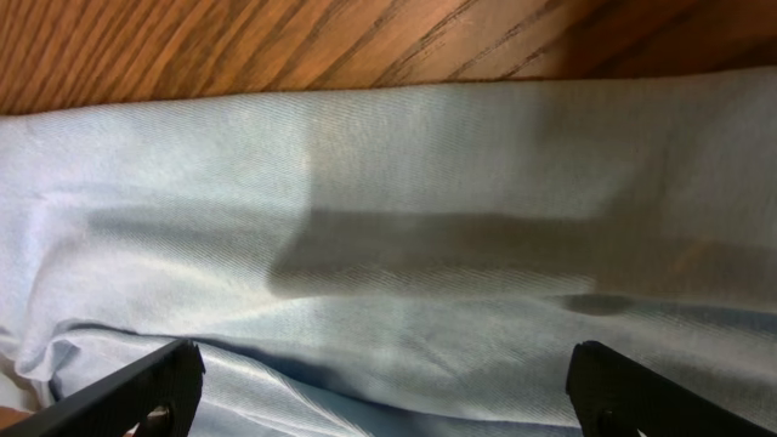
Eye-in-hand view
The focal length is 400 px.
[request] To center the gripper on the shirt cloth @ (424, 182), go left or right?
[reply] Right!
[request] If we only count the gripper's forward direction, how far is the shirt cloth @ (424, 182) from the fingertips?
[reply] It's 33 mm.
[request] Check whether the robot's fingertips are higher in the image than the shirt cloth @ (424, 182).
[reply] No.
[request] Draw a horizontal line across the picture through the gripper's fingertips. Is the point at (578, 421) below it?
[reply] Yes.
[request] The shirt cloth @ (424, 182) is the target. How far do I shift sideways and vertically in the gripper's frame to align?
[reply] It's 11 mm right and 34 mm up in the gripper's frame.
